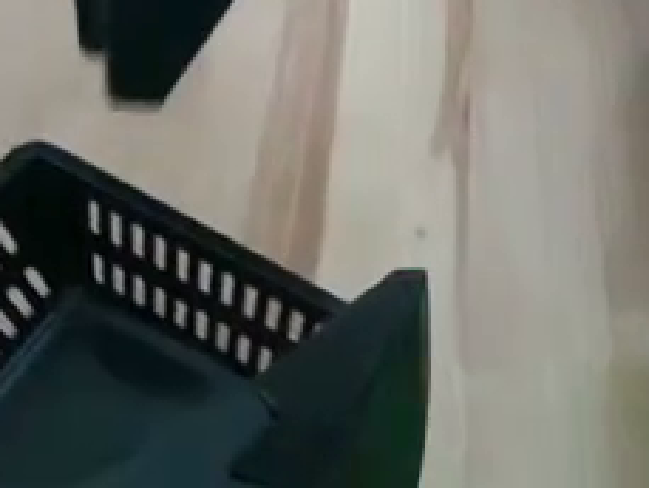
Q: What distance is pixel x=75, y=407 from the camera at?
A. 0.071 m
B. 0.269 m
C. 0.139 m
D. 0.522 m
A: B
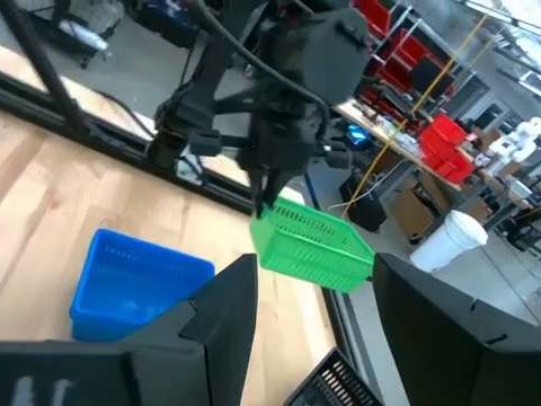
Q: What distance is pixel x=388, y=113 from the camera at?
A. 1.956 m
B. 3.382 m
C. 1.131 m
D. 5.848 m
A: B
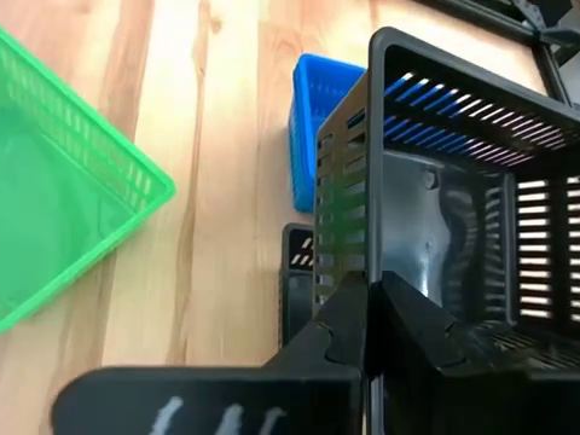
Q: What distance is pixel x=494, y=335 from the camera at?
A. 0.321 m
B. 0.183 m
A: B
